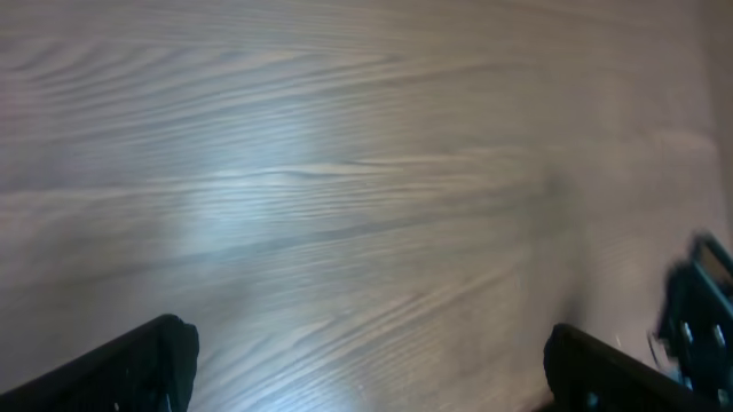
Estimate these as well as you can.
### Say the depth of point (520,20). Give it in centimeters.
It's roughly 54.2 centimeters from the lens.

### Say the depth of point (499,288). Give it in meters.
Its depth is about 0.495 meters.

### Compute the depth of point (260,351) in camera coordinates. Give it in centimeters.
Looks like 35.9 centimeters.

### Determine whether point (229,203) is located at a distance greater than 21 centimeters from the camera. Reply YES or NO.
YES

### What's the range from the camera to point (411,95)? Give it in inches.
About 17.8 inches from the camera.

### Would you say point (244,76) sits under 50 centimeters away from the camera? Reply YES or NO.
YES

